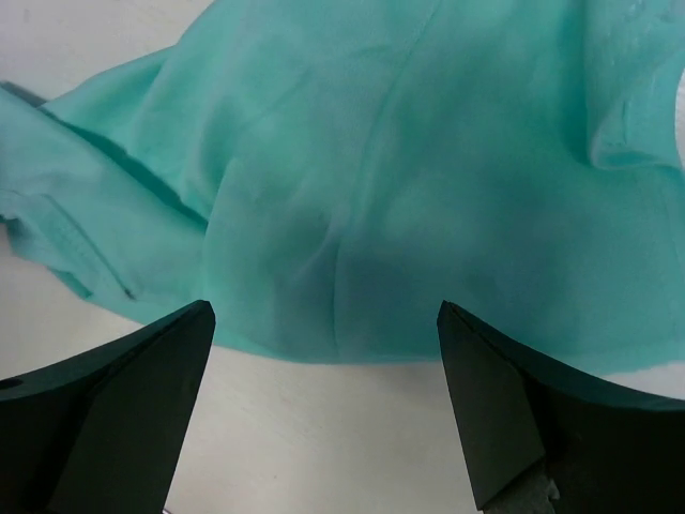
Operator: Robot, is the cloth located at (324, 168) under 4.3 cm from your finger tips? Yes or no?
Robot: no
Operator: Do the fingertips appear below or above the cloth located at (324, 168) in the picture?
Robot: below
